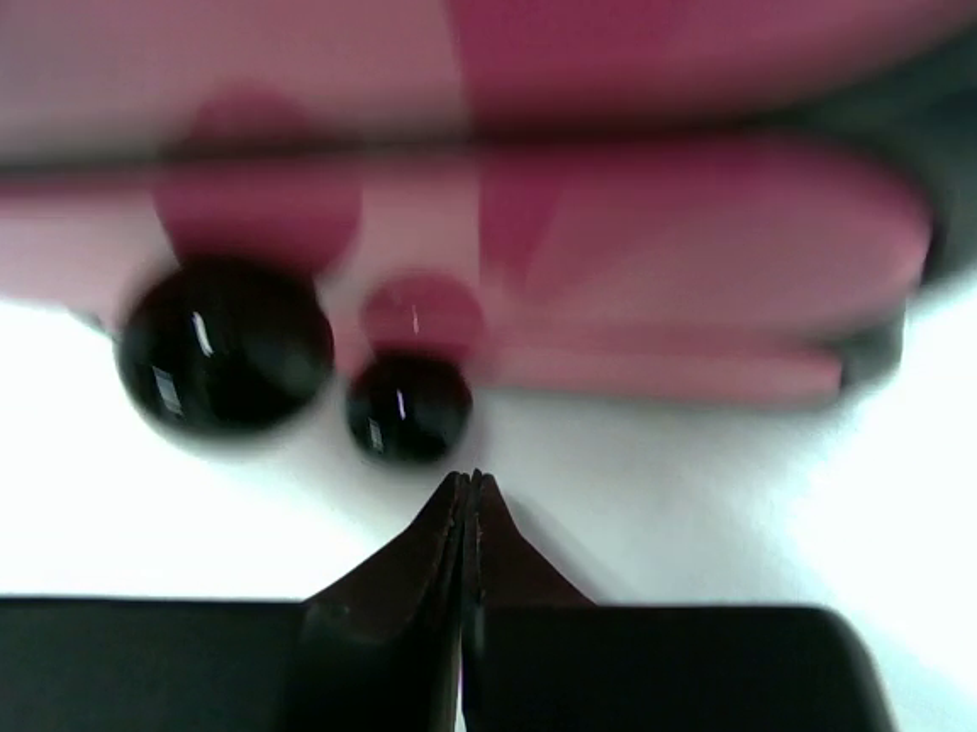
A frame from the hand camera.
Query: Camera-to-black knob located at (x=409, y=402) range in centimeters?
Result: Around 14cm.
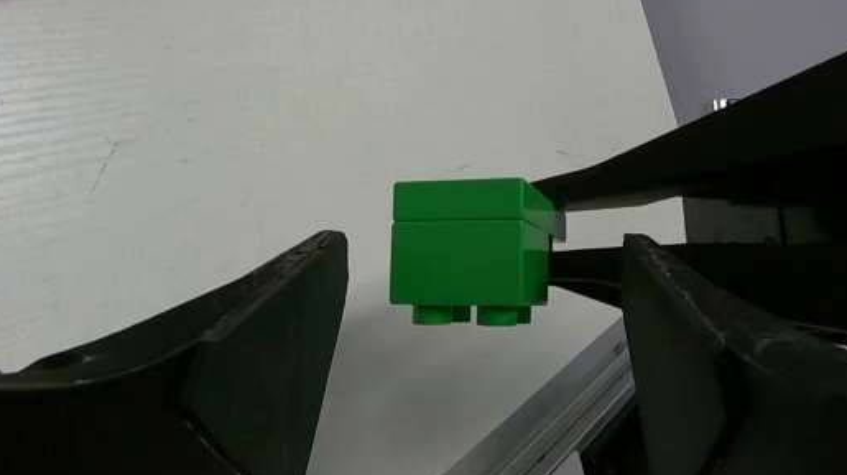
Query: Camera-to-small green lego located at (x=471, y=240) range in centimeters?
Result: Around 15cm.
